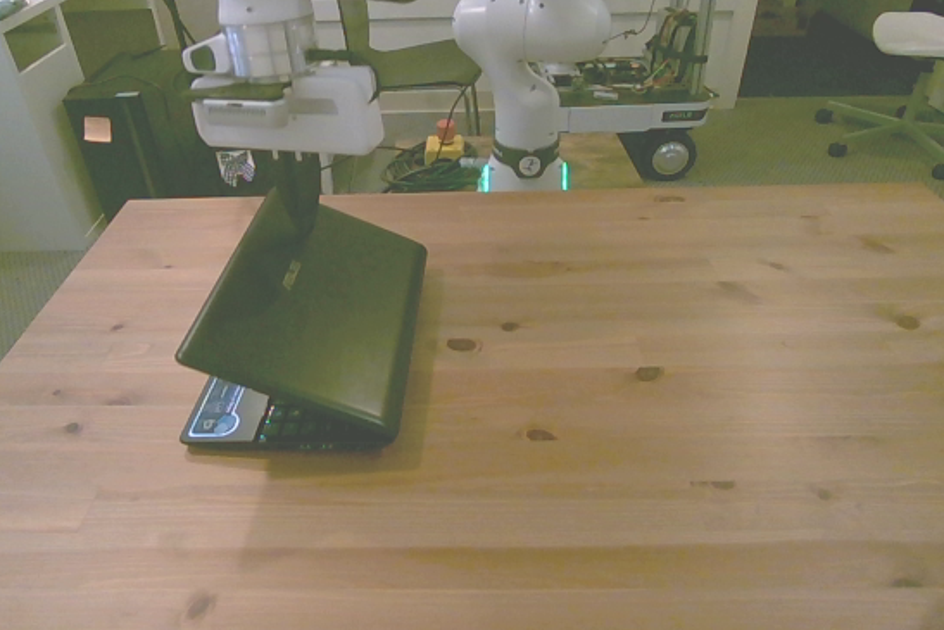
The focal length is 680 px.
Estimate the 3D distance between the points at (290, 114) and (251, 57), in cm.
6.6
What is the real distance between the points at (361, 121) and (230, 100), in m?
0.15
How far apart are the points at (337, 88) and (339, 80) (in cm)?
0.8
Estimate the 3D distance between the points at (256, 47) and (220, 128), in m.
0.12
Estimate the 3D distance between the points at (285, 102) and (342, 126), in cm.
6.4
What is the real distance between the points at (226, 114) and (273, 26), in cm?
12.3
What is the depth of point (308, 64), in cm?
62.3
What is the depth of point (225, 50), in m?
0.61
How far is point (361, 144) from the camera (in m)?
0.63
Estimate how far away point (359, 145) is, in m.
0.63
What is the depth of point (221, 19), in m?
0.60
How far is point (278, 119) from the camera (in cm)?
65.4
